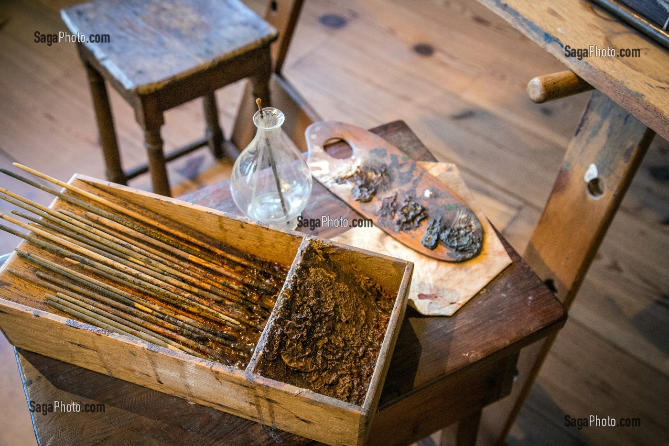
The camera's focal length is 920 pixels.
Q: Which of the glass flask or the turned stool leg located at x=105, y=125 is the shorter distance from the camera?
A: the glass flask
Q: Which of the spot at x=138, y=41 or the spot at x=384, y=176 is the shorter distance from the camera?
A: the spot at x=384, y=176
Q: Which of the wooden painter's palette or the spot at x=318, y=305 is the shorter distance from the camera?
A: the spot at x=318, y=305
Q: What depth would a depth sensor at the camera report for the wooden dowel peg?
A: roughly 1.22 m
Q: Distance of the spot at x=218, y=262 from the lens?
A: roughly 1.21 m
